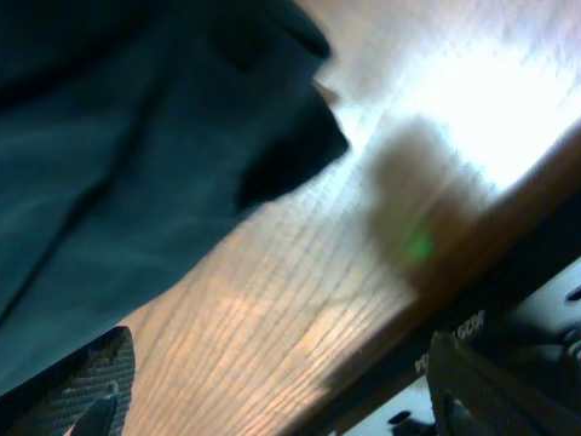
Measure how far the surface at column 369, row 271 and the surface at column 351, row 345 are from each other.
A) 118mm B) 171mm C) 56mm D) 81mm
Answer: C) 56mm
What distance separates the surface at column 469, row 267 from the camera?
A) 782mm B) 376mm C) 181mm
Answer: C) 181mm
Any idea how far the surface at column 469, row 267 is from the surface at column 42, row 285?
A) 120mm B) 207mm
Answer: B) 207mm
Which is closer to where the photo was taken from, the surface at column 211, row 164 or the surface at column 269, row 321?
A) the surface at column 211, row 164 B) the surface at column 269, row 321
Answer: A) the surface at column 211, row 164
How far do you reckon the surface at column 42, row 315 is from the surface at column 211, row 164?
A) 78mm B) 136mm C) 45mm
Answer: B) 136mm
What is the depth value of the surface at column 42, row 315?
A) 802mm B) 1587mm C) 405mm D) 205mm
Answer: D) 205mm
